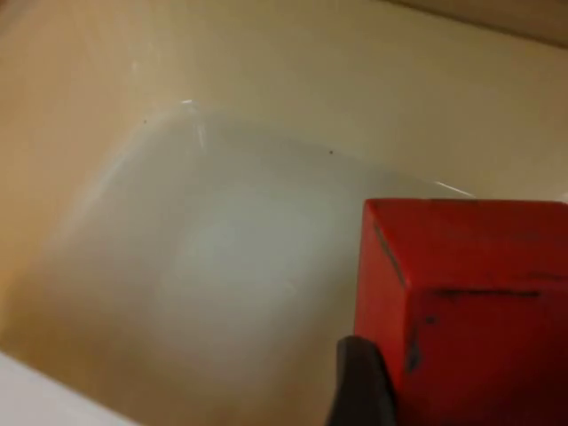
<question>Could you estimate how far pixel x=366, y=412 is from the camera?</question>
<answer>That's 8 cm.</answer>
